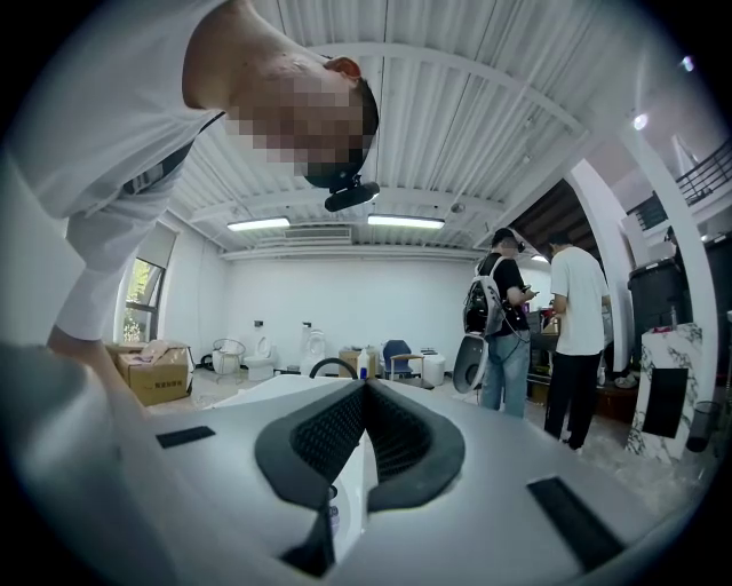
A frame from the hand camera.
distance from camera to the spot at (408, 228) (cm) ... 321
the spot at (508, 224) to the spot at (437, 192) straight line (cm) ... 153
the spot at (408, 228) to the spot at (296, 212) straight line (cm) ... 210
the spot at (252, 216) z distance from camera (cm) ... 249
